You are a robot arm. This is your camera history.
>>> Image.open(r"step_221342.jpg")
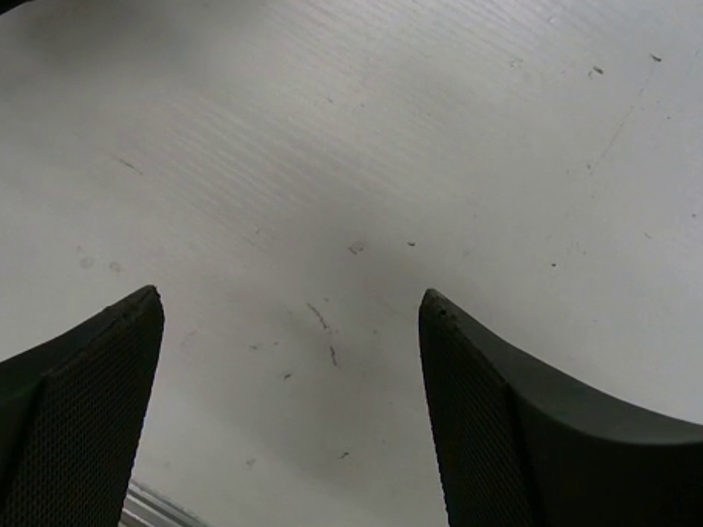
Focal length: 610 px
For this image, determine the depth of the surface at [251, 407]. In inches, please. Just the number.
12.2
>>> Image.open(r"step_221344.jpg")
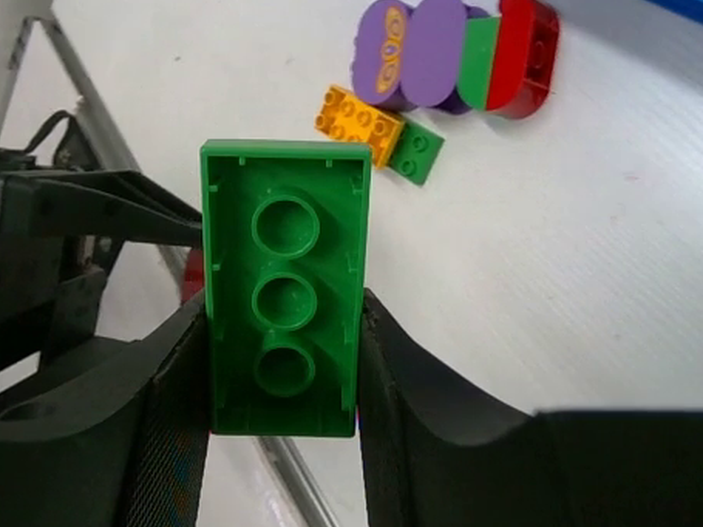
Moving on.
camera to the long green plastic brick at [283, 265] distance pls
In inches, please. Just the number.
4.9
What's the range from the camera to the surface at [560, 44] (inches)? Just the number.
12.5
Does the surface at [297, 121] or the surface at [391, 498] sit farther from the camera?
surface at [297, 121]
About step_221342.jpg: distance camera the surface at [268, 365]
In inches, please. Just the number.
11.9
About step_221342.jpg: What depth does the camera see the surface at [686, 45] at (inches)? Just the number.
9.6
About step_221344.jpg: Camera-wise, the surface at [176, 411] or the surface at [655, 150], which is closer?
surface at [176, 411]
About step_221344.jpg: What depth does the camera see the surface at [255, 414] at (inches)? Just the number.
5.2
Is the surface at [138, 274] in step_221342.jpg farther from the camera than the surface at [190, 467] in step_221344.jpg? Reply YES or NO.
YES
